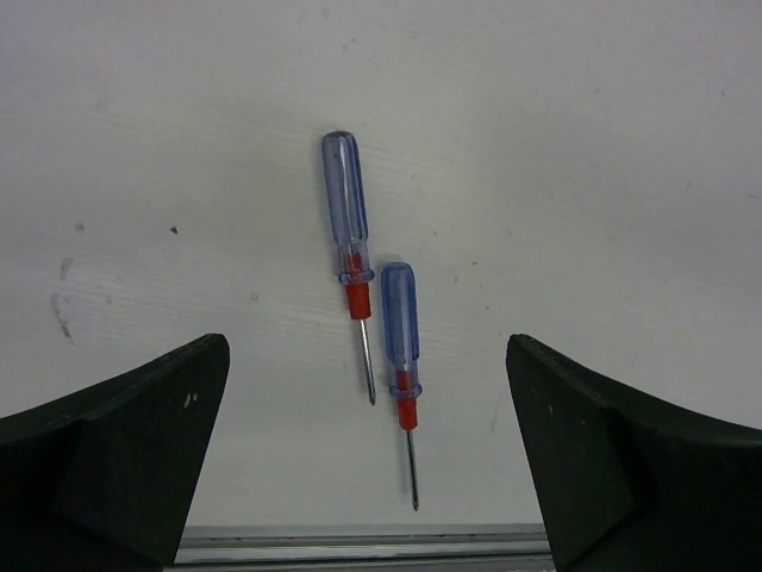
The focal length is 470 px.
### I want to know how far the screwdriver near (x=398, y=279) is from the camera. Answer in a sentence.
I'd say 10.4 inches.

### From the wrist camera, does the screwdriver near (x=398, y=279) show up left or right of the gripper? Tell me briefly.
Should be right.

